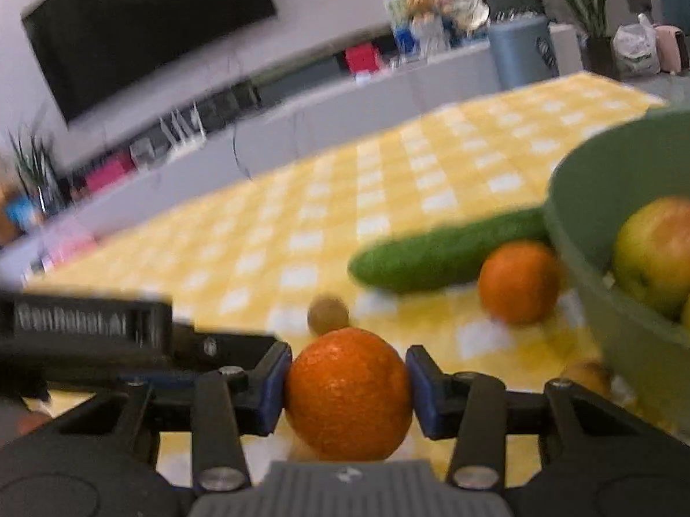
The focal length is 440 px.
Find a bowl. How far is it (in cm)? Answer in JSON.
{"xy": [682, 395], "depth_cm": 10.3}
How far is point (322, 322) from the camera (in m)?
0.27
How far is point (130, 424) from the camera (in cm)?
7.1
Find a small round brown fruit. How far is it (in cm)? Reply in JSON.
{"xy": [328, 315], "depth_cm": 26.7}
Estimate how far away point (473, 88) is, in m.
1.60
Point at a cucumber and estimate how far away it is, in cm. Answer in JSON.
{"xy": [441, 257], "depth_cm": 25.4}
